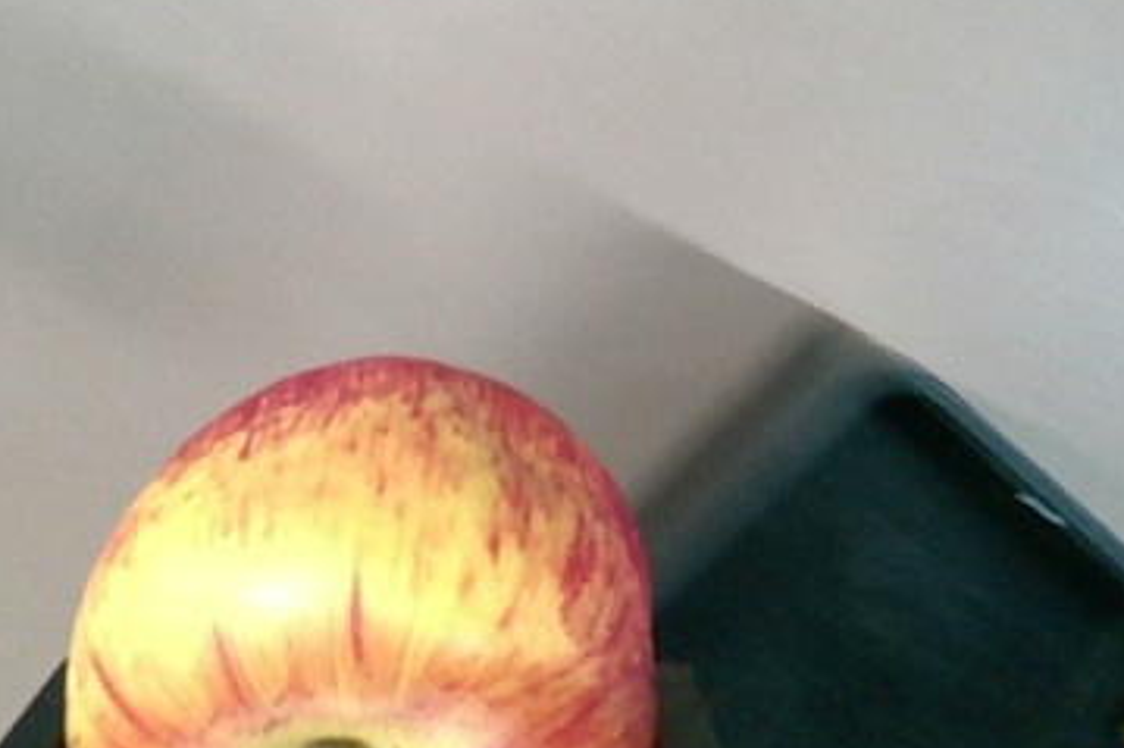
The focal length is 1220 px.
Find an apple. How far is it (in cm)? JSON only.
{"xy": [361, 699], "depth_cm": 11.5}
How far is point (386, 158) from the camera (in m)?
0.363
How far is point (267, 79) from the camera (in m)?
0.365
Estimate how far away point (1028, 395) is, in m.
0.341
